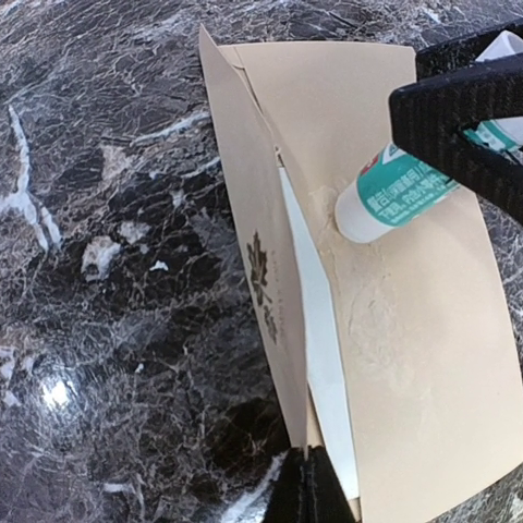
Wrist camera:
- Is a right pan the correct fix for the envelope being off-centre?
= yes
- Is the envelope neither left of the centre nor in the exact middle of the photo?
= yes
